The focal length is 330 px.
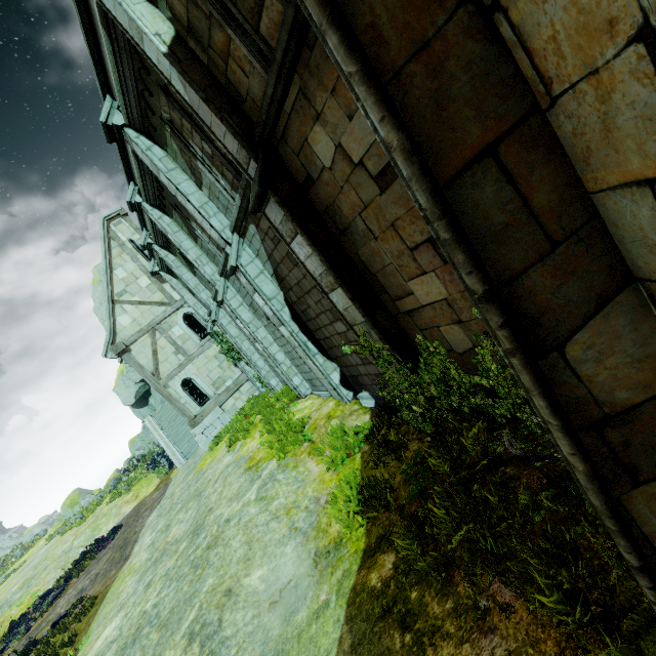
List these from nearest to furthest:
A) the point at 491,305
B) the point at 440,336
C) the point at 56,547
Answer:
the point at 491,305 → the point at 440,336 → the point at 56,547

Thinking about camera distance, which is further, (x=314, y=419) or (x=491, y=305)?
(x=314, y=419)

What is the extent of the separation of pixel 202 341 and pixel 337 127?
55.4 feet

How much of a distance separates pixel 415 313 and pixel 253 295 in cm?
522

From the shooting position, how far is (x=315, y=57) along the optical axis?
394 centimetres

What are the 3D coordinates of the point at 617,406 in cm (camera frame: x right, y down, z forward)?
(162, 44, 183)

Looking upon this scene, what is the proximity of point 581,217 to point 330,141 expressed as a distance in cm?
382

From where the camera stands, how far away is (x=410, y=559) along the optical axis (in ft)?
12.6

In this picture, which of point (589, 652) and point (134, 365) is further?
point (134, 365)

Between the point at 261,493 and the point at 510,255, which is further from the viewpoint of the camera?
the point at 261,493

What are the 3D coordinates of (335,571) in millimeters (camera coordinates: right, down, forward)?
(115, 3636, 4898)

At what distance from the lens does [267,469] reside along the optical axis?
8.88 metres

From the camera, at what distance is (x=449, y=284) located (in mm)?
4535

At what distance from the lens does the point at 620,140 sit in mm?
1205

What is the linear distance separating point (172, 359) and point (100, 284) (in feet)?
73.4

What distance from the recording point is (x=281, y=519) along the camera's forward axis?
684cm

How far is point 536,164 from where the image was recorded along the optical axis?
4.99 ft

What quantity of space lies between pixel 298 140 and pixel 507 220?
432 cm

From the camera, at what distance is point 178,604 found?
6496 mm

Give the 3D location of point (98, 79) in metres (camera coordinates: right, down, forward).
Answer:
(-5.39, -5.85, 7.72)

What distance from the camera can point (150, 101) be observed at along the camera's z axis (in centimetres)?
730

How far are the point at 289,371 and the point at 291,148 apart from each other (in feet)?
28.2

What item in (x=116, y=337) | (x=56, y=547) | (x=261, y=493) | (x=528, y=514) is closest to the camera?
(x=528, y=514)
